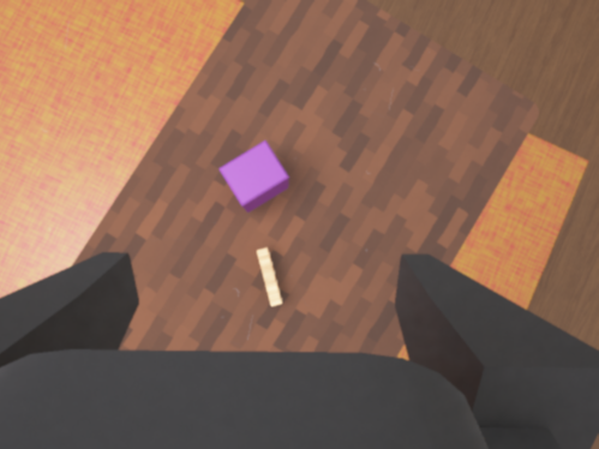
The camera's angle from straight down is 5°.
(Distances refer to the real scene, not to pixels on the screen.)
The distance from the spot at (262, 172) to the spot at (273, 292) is 0.107 m.
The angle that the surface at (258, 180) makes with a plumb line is 90°.
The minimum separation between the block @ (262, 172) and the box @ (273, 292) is 0.036 m.
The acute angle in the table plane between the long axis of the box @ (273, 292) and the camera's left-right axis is 75°.
